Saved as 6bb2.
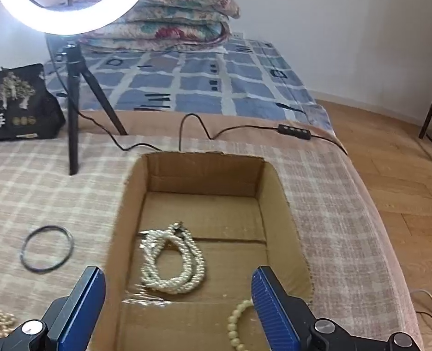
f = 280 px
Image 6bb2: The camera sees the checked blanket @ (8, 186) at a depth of 36.0 cm.
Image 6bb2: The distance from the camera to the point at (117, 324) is 22.3 cm.
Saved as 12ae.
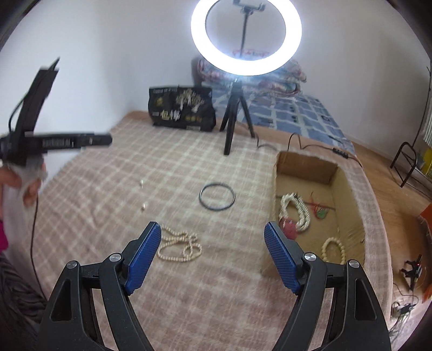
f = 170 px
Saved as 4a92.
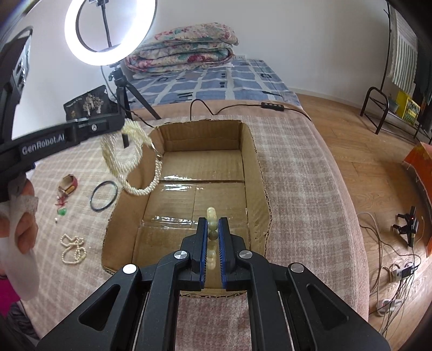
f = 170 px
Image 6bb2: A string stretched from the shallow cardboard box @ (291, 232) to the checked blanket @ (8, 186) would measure 41.1 cm.
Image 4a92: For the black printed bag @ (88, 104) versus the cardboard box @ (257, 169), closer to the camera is the cardboard box.
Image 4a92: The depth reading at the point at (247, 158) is 25.4 cm.
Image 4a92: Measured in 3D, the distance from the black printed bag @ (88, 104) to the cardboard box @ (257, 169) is 52.8 cm.
